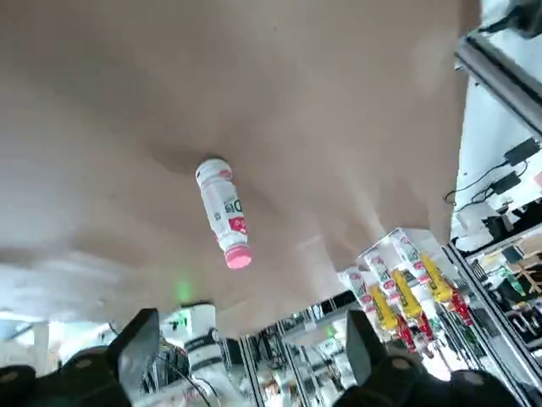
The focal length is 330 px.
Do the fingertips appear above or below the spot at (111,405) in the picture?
Above
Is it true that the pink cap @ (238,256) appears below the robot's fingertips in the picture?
No
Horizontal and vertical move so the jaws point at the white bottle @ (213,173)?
Left: 10.1 cm, then up: 5.8 cm
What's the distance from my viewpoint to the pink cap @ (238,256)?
Roughly 50.9 cm
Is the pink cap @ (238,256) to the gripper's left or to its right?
Left
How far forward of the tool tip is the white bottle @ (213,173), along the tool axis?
Roughly 42.8 cm
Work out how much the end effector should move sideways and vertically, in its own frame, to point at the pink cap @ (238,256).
Left: 5.0 cm, then down: 6.8 cm
